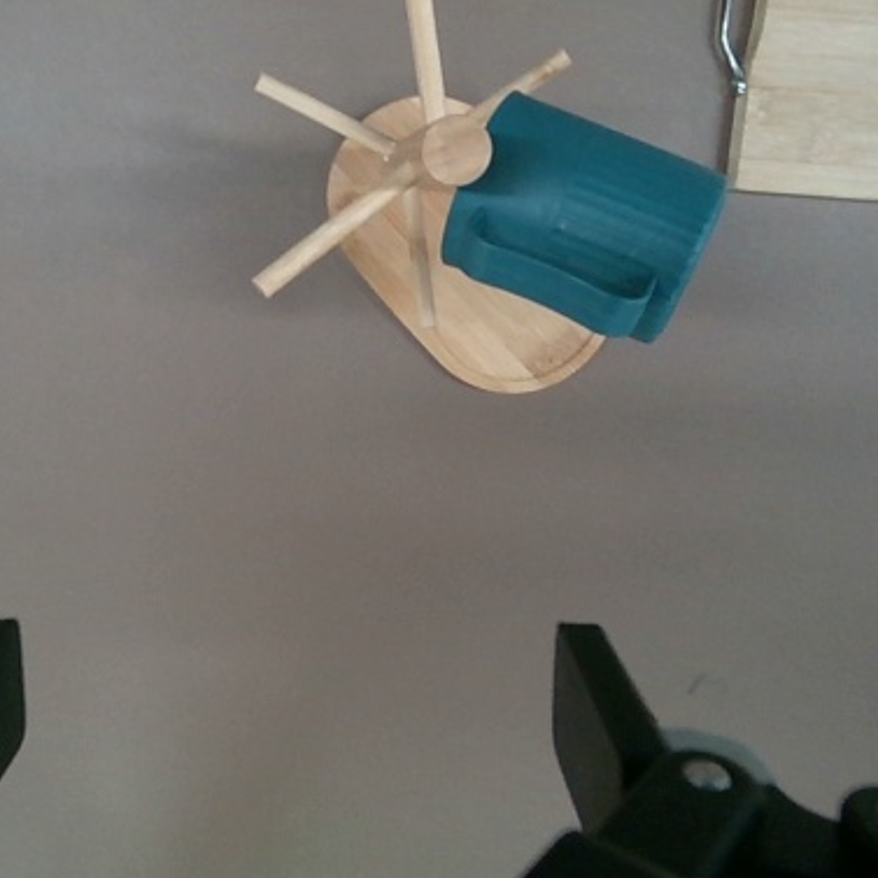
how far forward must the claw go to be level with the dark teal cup 0.189 metres
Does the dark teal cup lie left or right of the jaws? Right
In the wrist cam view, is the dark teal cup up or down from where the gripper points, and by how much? Up: 0.090 metres
